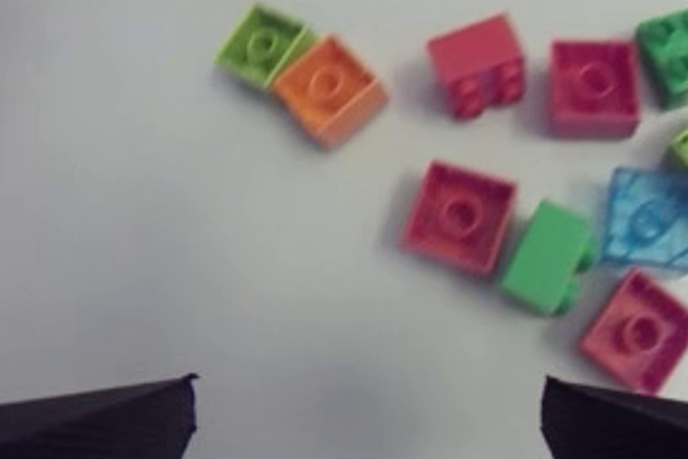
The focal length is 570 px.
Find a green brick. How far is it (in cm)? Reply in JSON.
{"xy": [558, 248], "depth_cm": 17.3}
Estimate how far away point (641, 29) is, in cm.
19.0
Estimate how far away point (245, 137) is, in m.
0.244
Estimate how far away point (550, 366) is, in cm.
19.6
